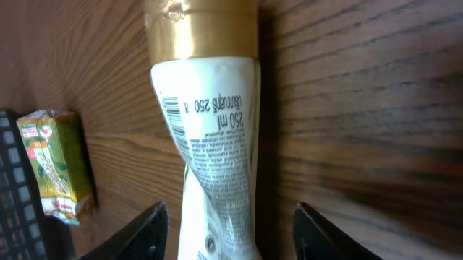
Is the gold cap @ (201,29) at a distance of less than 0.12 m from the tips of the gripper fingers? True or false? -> true
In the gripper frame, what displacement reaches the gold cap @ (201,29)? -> left: 0.010 m, up: 0.069 m, forward: 0.017 m
